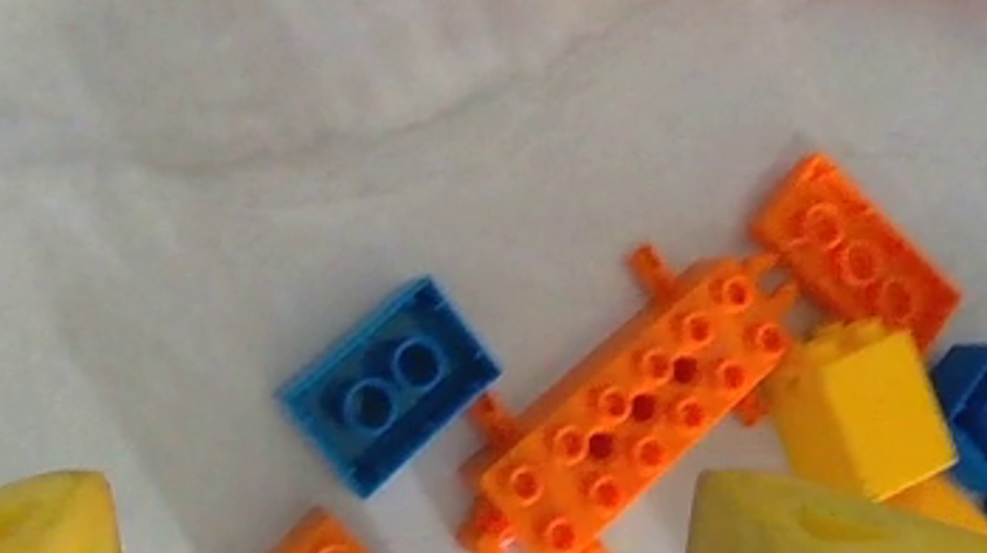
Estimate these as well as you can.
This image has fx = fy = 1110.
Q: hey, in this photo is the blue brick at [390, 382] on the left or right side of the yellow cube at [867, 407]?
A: left
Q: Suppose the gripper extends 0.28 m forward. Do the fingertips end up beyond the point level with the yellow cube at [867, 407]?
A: yes
